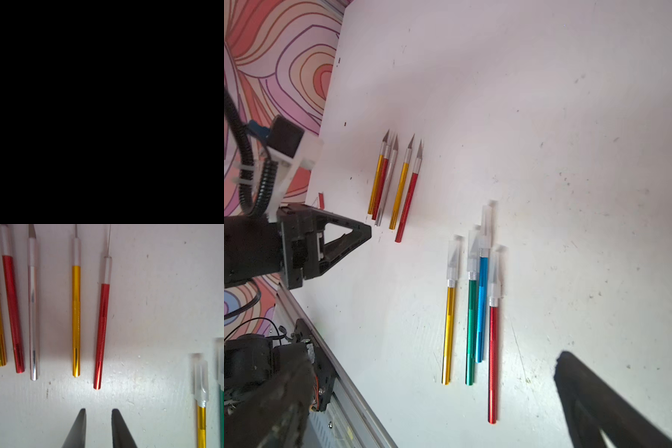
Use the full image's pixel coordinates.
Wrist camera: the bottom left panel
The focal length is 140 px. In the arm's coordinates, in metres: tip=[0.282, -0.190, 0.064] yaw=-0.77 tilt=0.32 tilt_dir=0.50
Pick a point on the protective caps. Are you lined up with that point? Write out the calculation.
Protective caps: pixel (201, 381)
Spot straight below the gripper: (93, 382)
Offset right in the picture ≈ 0.109 m
Offset up in the picture ≈ -0.002 m
Picture right, in the arm's axes = (cos(yaw), sin(yaw)) = (cos(-0.77), sin(-0.77)) = (0.718, -0.696)
Picture up, in the arm's axes = (-sin(yaw), cos(yaw)) = (0.696, 0.718)
Move = offset right × picture right + offset up × picture up = 0.109 × (0.718, -0.696) + (-0.002) × (0.696, 0.718) = (0.077, -0.077) m
New position = tip + move = (0.282, -0.190) + (0.077, -0.077) = (0.359, -0.267) m
Distance to move = √(0.077² + (-0.077)²) = 0.109 m
Lined up (within 0.02 m)? 0.109 ≥ 0.02, so no
